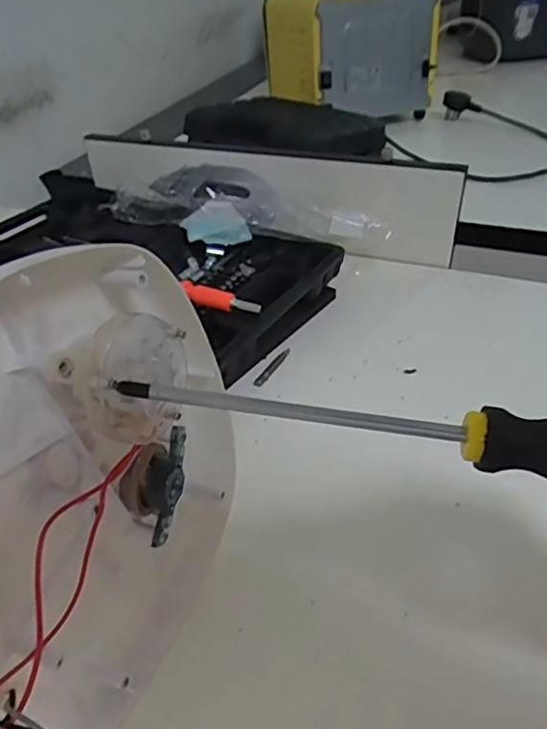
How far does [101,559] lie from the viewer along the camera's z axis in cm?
26.8

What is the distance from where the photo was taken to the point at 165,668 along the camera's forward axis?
0.261 metres

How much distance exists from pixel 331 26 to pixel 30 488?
75.7cm

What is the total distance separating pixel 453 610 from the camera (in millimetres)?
284

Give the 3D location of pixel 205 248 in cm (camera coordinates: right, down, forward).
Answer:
(-6.4, -10.9, 54.3)

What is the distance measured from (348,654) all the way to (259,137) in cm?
53.5

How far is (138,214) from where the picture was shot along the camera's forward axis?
1.807 ft

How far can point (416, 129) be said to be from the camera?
898 mm

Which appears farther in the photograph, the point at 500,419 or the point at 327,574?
the point at 327,574

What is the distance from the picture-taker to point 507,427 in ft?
0.613

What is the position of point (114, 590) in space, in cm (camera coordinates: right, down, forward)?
(-7.8, 11.2, 27.7)

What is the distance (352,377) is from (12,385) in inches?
10.65

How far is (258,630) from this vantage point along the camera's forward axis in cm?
28.0

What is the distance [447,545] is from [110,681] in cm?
18.1

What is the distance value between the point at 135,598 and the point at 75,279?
0.519 ft

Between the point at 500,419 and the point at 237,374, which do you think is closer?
the point at 500,419

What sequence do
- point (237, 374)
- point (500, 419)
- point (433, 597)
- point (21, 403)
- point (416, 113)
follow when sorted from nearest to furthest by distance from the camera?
point (500, 419), point (21, 403), point (433, 597), point (237, 374), point (416, 113)

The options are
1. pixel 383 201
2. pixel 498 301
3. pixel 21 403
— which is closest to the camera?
pixel 21 403

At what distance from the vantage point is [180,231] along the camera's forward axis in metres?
0.548

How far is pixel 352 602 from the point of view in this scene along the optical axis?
28.9 cm

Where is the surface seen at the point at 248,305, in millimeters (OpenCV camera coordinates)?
(-18, -44, 429)

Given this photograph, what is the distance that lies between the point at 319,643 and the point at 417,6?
81.8 centimetres

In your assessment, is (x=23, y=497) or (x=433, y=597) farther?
(x=433, y=597)
